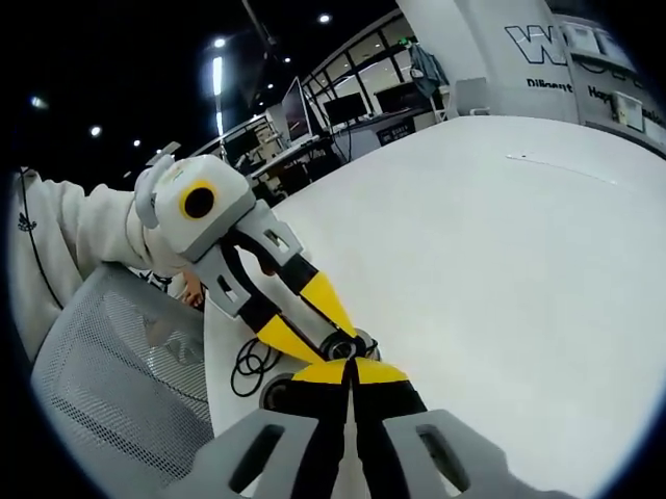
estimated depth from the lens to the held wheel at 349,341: 0.138 m.
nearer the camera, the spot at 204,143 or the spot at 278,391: The spot at 278,391.
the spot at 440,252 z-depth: 0.197 m.
